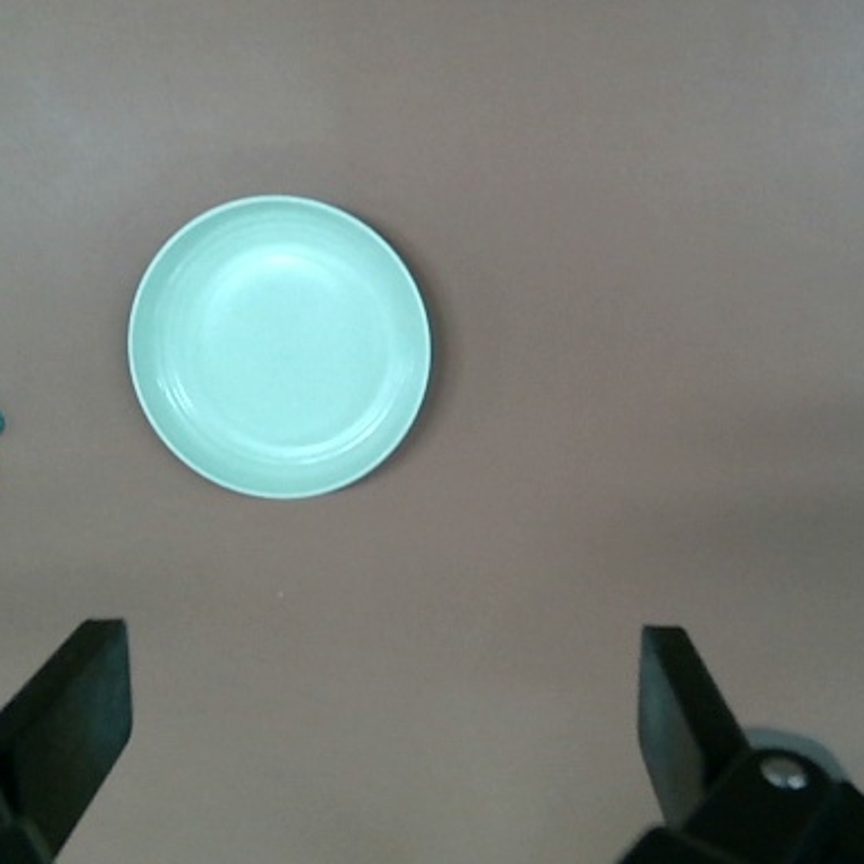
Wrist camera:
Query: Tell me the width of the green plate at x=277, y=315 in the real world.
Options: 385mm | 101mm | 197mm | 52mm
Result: 197mm
